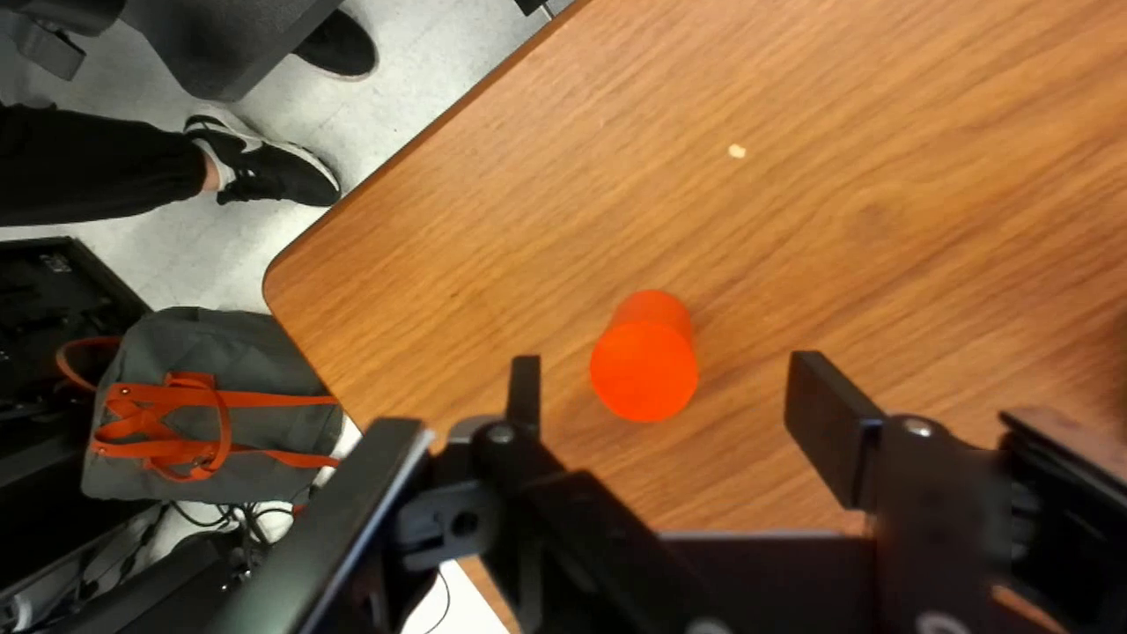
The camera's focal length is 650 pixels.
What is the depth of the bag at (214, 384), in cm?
101.3
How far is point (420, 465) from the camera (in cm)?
11.3
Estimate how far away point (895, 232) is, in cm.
22.0
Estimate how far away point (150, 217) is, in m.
1.136
